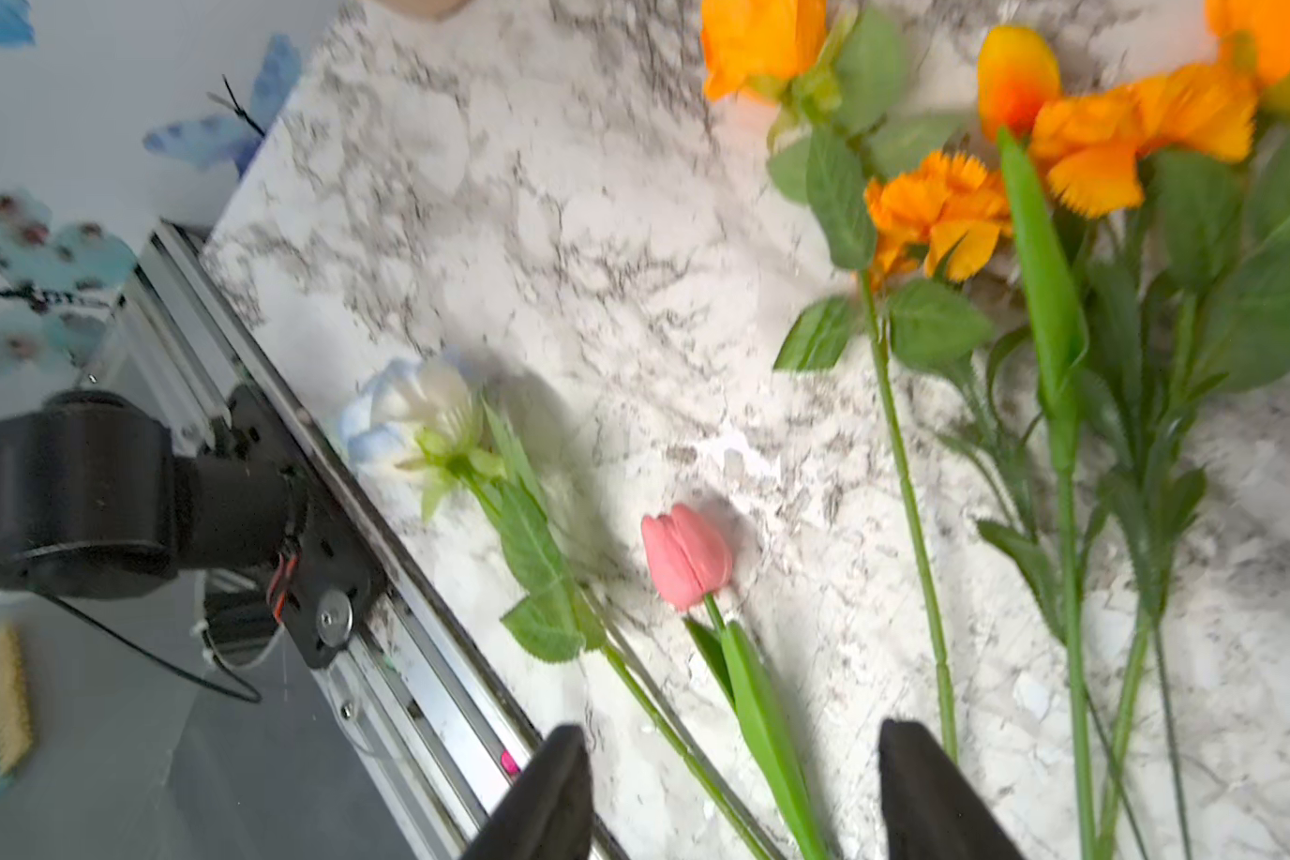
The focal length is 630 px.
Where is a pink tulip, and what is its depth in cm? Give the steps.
Location: (687, 550)
Opposite edges: (656, 517), (710, 592)
Span in the image = sqrt((710 - 656)^2 + (592 - 517)^2) = 92 px
Real span: about 3.8 cm
Distance = focal length * real span / span in the image = 630 * 3.8 / 92 = 26.0 cm
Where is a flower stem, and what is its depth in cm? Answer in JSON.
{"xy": [875, 331], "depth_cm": 26.9}
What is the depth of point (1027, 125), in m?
0.24
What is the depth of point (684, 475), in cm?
31.6
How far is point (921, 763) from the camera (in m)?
0.08
